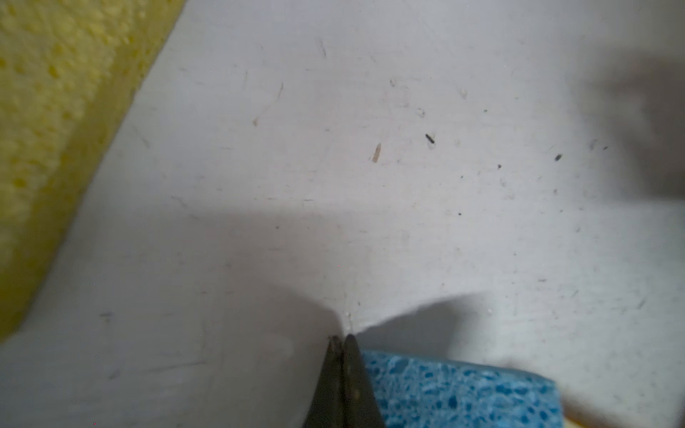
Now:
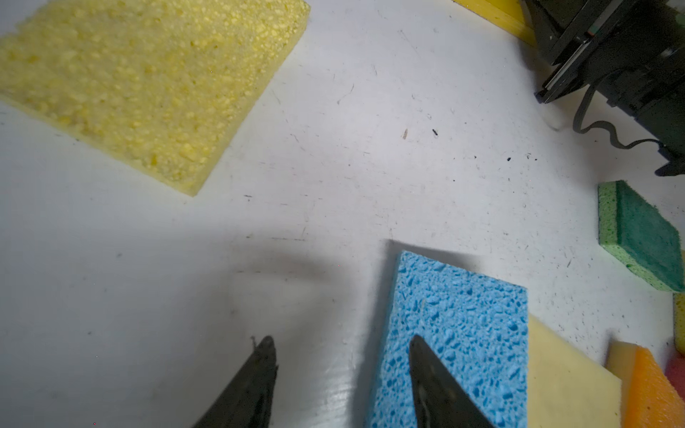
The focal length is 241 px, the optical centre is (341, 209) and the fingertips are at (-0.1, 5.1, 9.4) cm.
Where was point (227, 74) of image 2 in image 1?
[5, 136]
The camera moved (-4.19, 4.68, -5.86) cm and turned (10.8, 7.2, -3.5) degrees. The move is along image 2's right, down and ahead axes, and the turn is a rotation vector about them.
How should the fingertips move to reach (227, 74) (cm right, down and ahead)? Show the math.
In image 1: (5, 136)
Lens distortion: small
Without the rotation = (5, 136) rotated by (-10.8, -7.2, 3.5) degrees = (-75, 149)
Disparity in x = -75 − 227 = -302 px
Pixels from centre = -75 − 341 = -416 px
Depth = (focal length × move right − pixels from centre × move ahead) ÷ disparity = (241 × (-4.19) − (-416) × (-5.86)) ÷ (-302) = (-1009.79 − 2437.76) ÷ (-302) = -3447.55 ÷ (-302) = 11.4 cm
Right of the camera ≈ -5.4 cm
Down from the camera ≈ -5.9 cm
Offset = (right, down, depth) − fingertips = (-5.4, -5.9, 11.4) − (-0.1, 5.1, 9.4) = (-5.3, -11.0, 2.0) cm
Between the fingers? no
